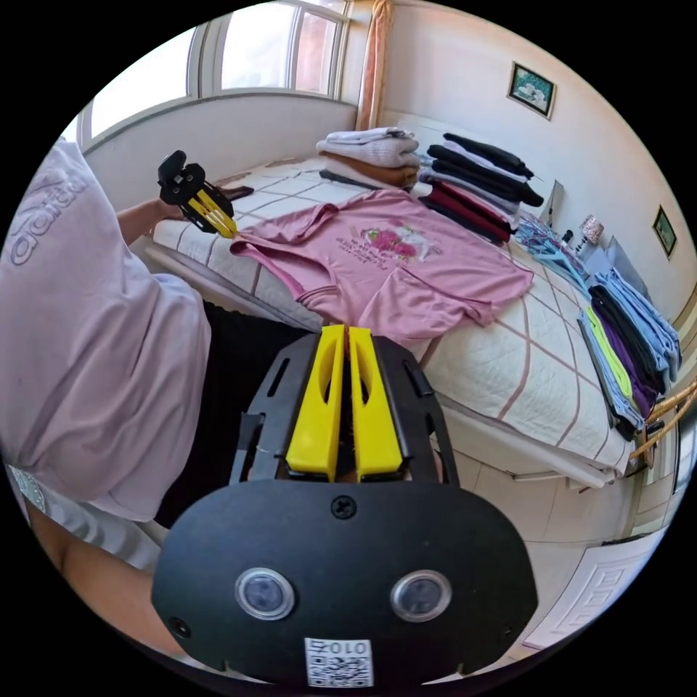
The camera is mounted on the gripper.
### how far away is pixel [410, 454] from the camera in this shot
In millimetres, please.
around 62 mm

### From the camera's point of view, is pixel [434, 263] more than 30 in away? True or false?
false

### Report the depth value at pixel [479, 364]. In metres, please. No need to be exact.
around 0.31 m

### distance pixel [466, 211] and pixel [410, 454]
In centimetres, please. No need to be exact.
around 77 cm

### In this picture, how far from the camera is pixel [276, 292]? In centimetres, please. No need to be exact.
around 39 cm

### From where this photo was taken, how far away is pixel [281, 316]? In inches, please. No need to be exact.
around 17 in

